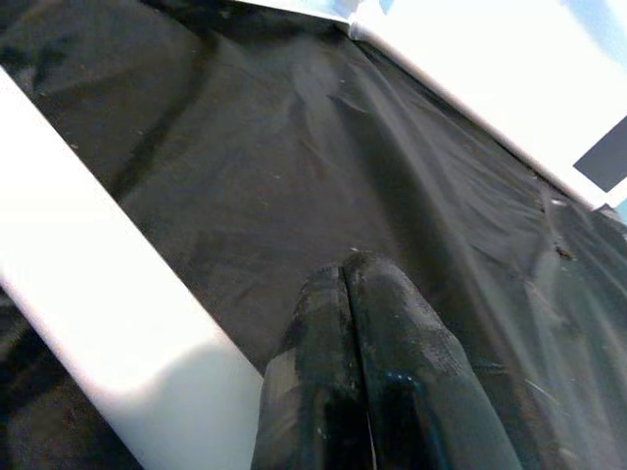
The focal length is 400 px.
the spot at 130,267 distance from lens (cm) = 11.7
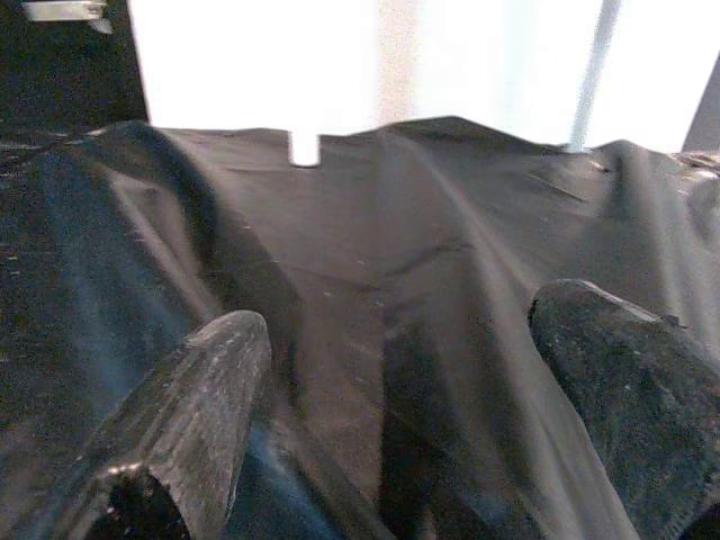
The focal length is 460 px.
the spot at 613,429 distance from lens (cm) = 7.3
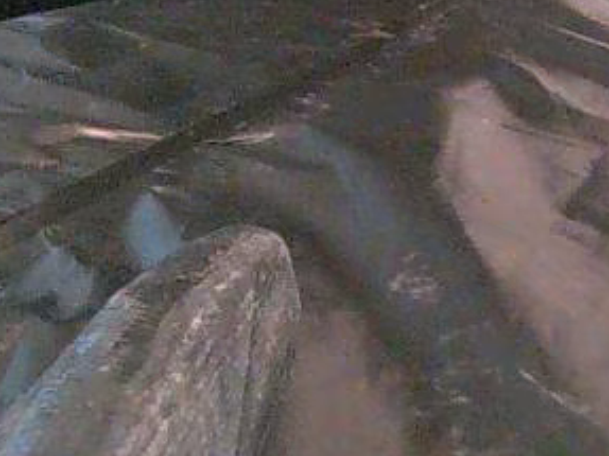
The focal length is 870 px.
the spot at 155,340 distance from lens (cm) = 7.6
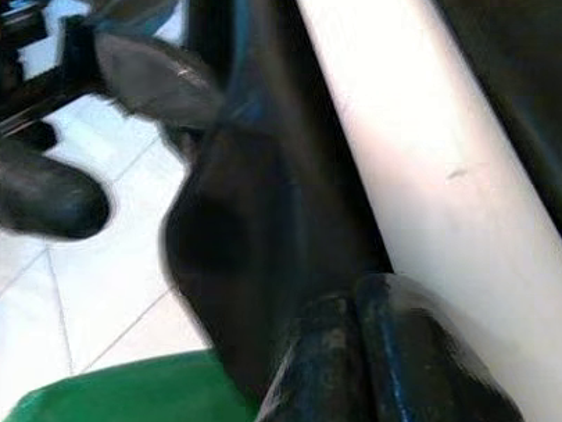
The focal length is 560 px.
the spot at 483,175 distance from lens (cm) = 10.3
